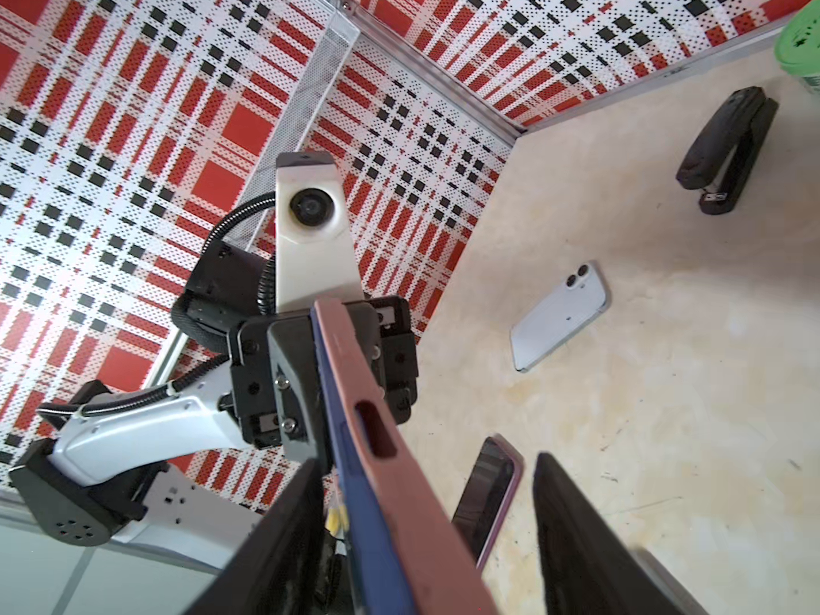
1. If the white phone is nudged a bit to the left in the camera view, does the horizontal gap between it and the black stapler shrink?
No.
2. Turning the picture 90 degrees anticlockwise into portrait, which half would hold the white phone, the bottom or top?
Top.
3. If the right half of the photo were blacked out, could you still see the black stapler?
No.
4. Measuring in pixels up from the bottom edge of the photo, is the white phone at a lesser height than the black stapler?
Yes.
